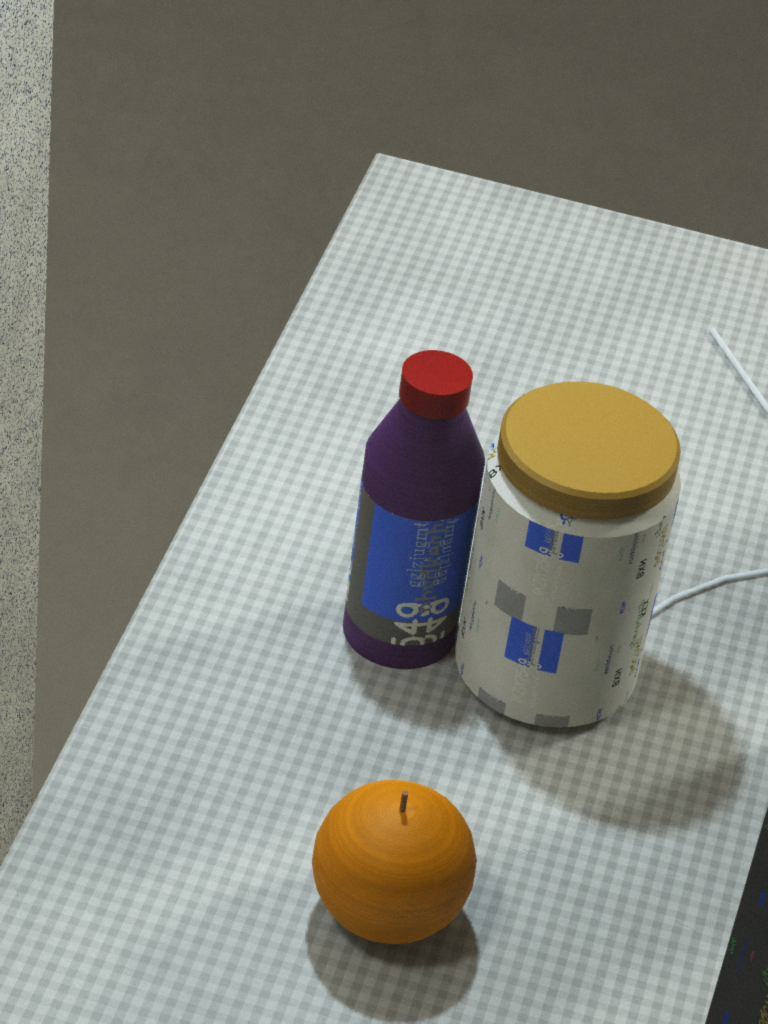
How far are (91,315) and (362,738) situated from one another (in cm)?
165.6

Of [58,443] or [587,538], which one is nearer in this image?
[587,538]

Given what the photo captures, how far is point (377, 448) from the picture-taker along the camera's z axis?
1.167m

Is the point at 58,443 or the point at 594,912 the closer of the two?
the point at 594,912

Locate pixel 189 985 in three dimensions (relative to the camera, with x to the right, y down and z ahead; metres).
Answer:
(-0.077, 0.187, 1.083)

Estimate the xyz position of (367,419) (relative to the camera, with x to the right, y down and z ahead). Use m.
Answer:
(-0.008, -0.046, 1.357)

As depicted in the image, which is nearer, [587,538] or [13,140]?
[587,538]

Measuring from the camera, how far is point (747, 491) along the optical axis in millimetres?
1346

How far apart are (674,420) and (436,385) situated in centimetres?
27.0

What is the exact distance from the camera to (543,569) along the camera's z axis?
1.144m

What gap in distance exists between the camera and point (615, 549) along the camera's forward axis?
1.135 metres

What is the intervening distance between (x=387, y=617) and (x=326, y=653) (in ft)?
0.128

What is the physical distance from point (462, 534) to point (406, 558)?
0.087 feet

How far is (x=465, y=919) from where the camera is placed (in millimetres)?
1123

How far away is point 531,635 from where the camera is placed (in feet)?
3.837

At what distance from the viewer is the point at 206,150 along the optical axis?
3039mm

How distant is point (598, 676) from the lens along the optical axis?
1186mm
